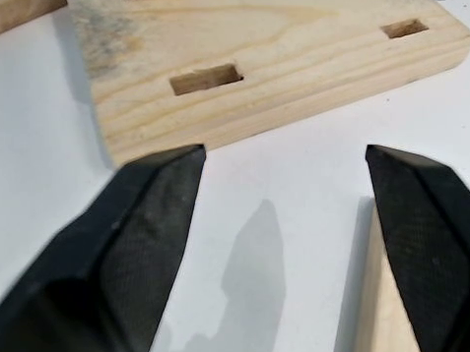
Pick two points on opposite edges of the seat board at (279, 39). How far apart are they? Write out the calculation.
Actual span ≈ 23.6 cm
Edges: (87, 73), (448, 11)
Apparent span = √((448 - 87)² + (73 - 11)²) = 366 px
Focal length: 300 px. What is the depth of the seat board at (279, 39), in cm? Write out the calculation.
Depth = focal length × actual span / apparent span = 300 × 23.6 / 366 = 19.3 cm
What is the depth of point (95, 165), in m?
0.143
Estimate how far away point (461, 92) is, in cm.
20.9
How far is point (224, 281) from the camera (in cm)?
12.2
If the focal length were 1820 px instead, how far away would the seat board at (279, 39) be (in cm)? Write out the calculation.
Depth = focal length × actual span / apparent span = 1820 × 23.6 / 366 = 117.4 cm
